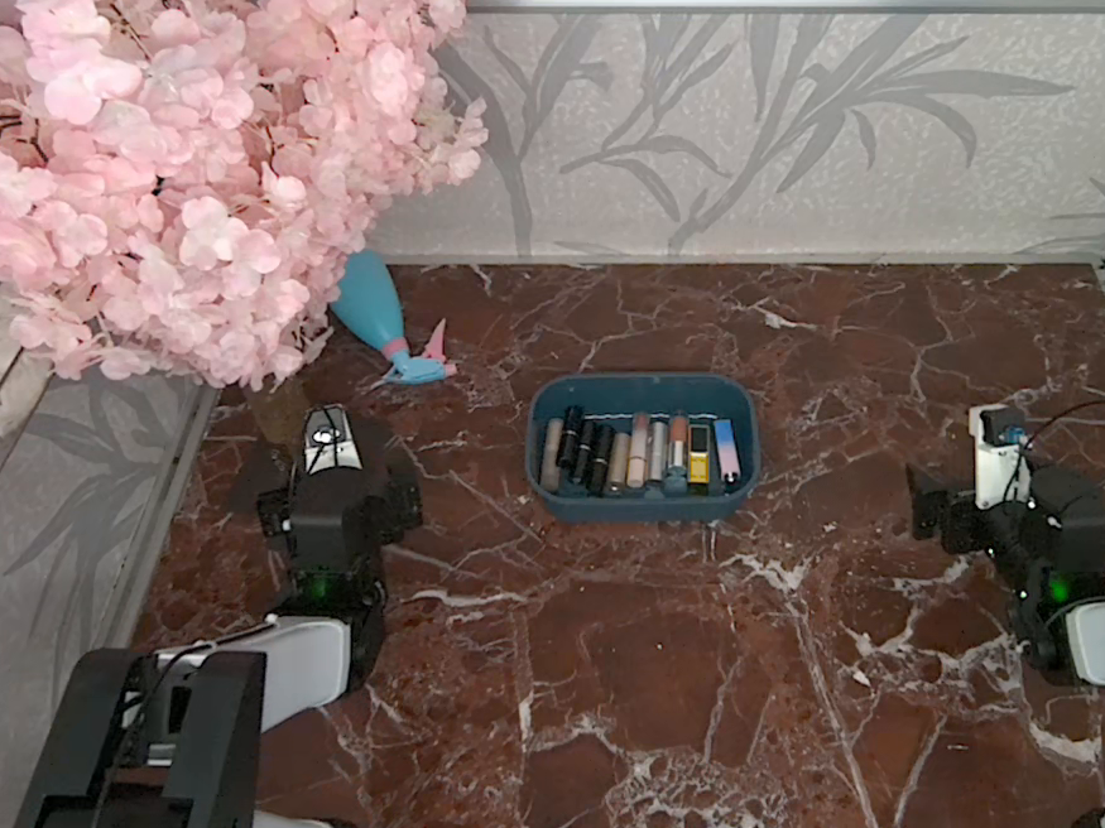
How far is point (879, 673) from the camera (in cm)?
88.8
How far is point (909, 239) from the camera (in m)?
1.258
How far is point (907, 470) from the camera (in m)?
0.929
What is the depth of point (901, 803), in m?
0.814
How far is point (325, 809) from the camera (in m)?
0.813
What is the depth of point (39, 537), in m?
0.883
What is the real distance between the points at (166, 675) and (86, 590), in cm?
55.7
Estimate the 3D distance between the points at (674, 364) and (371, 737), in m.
0.526
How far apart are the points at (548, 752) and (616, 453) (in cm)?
31.5
